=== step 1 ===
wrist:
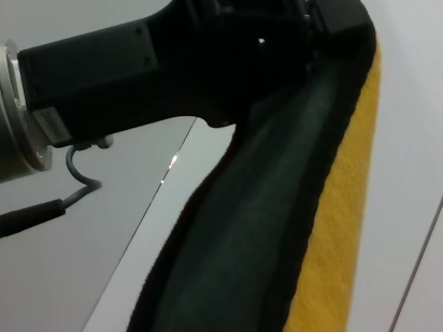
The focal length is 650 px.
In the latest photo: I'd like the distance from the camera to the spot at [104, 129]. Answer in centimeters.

29.6

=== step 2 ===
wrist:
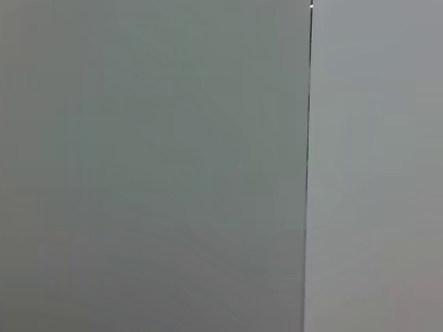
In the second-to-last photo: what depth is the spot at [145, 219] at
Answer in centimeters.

84.1

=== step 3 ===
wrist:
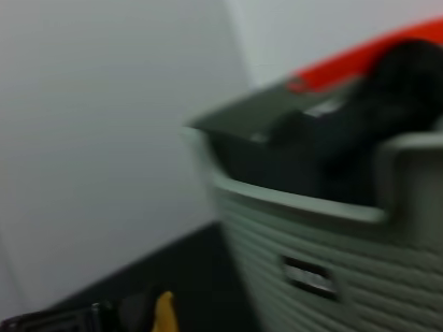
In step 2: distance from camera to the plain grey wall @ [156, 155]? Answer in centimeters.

70.4

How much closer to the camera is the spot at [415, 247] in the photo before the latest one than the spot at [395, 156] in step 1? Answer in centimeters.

14.3

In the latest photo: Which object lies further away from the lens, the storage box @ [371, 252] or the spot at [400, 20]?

spot at [400, 20]

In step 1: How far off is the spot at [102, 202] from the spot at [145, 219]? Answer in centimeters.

6.8

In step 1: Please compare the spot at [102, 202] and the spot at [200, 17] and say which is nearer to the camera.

spot at [200, 17]

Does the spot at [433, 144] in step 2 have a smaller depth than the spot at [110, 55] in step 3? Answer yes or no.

Yes

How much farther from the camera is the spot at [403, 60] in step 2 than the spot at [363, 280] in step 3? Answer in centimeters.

33.7

